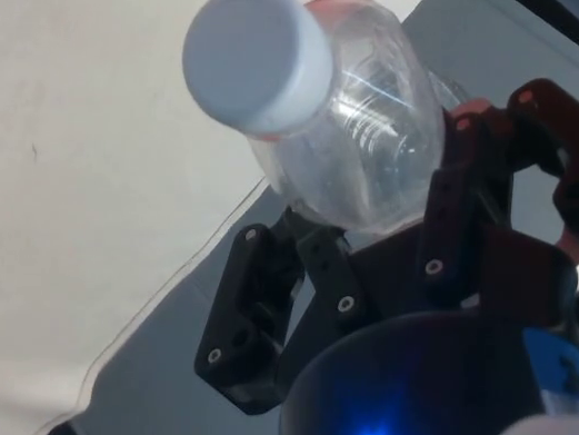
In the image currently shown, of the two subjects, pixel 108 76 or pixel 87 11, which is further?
pixel 108 76

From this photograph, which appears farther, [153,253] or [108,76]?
[153,253]

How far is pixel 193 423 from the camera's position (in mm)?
1380

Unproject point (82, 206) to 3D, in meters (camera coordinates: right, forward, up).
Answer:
(-0.151, 0.498, 0.008)

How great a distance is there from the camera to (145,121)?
0.479 m

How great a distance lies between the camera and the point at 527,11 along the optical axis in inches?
47.18

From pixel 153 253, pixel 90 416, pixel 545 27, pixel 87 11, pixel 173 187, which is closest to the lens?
pixel 87 11

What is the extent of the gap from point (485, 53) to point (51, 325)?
91.0 centimetres

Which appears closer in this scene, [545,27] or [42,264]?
[42,264]

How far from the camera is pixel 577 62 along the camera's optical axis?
1148 millimetres

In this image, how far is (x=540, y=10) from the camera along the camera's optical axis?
48.49 inches

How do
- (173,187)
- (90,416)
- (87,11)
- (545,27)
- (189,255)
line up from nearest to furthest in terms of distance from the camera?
(87,11) → (173,187) → (189,255) → (545,27) → (90,416)

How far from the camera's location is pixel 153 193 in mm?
549

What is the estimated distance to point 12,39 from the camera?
1.175 feet

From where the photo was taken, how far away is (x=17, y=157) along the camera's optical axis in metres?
0.419

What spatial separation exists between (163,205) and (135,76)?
156mm

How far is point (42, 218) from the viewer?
0.476 metres

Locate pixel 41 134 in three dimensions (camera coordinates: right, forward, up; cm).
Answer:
(-15.2, 41.9, 5.1)

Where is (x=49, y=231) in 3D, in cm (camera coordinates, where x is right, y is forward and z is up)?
(-17.3, 49.2, -1.0)

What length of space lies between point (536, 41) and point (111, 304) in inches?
35.17

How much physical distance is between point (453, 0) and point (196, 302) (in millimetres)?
774

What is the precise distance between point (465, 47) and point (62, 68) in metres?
0.958

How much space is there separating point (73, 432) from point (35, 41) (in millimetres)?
1257
